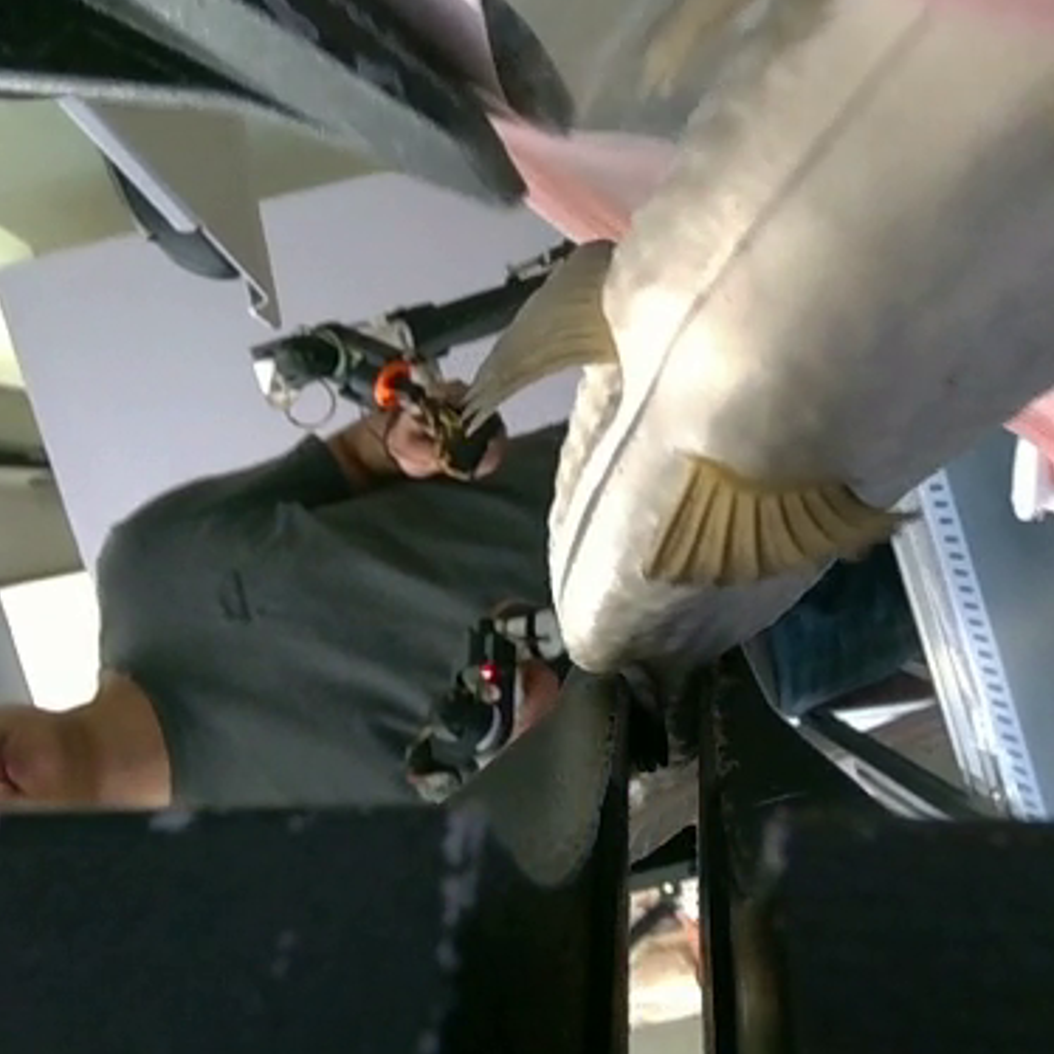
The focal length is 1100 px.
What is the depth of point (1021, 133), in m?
0.074
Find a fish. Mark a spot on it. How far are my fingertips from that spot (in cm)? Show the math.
Where the fingertips would meet: pixel (665, 599), depth ~ 14.9 cm
Fish: pixel (925, 207), depth ~ 7.8 cm
Forward = object depth - fingertip depth = 7.8 - 14.9 = -7.1 cm
Right of the fingertips ~ 1.9 cm
Down from the fingertips ~ -3.6 cm
Total distance = sqrt(forward**2 + right**2 + down**2) = sqrt((-7.1)**2 + 1.9**2 + (-3.6)**2) = 8.2 cm
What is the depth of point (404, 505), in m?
1.083
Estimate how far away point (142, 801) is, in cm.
97.5
